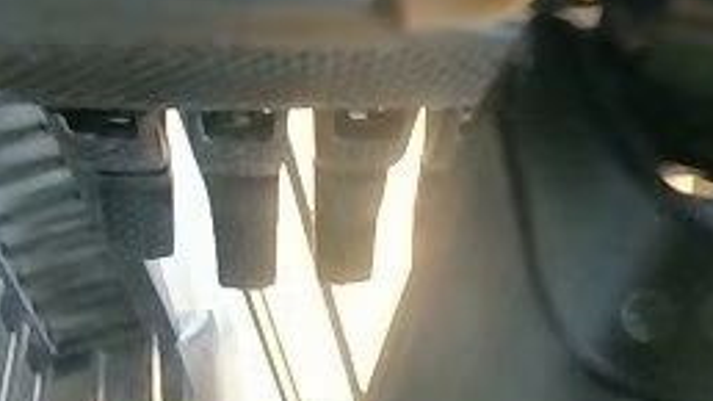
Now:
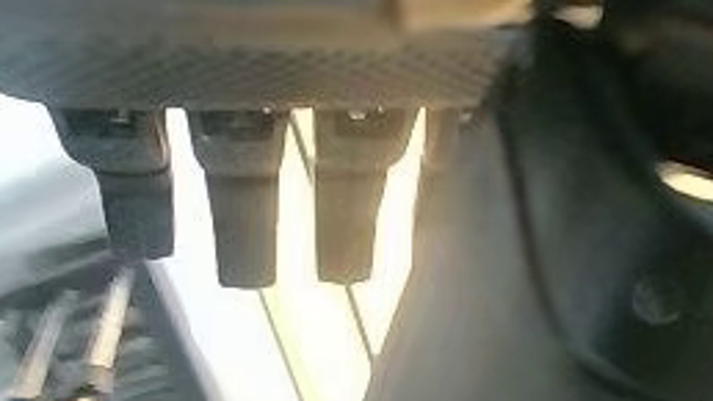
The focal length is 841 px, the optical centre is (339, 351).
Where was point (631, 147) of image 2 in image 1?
on the gripper
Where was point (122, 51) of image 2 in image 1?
on the gripper
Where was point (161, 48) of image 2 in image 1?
on the gripper
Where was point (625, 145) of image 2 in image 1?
on the gripper
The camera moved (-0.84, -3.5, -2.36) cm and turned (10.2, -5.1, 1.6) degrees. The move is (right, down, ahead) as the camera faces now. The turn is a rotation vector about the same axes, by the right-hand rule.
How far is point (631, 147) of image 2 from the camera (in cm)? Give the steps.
In image 1: it moves with the camera, so can't triangulate
Depth: about 4.9 cm
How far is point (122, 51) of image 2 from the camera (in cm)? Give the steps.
In image 1: it moves with the camera, so can't triangulate
Depth: about 7.0 cm
